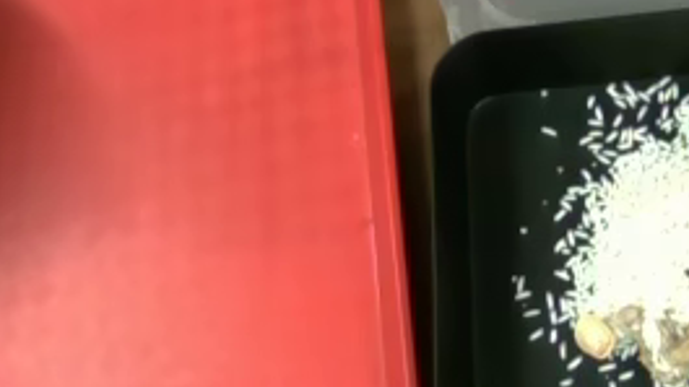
The point at column 620, row 58 — depth, in centimeters? 34.9 centimetres.
Which sits in front relative to the camera, the point at column 682, row 172 or the point at column 240, row 138? The point at column 682, row 172.
what depth is the point at column 425, row 237 at
I need it in centimeters. 36.4 centimetres.
